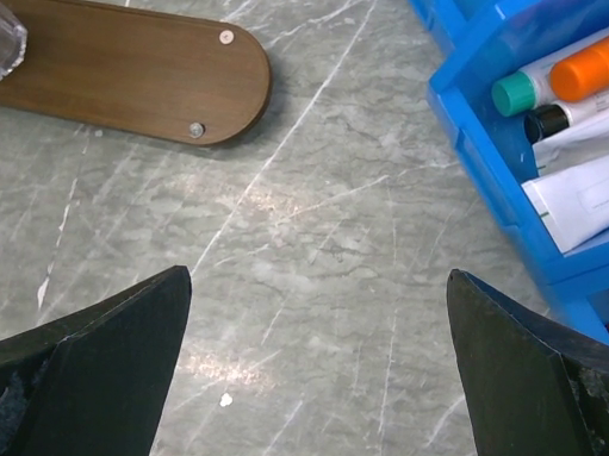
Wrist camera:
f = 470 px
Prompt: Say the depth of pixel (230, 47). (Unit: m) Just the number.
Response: 0.365

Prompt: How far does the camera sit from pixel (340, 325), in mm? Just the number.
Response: 350

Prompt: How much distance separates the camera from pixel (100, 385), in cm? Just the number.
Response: 9.7

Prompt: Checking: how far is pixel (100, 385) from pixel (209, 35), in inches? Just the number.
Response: 13.0

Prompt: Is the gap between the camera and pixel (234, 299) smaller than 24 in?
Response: Yes.

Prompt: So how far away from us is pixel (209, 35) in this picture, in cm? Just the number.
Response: 36.9

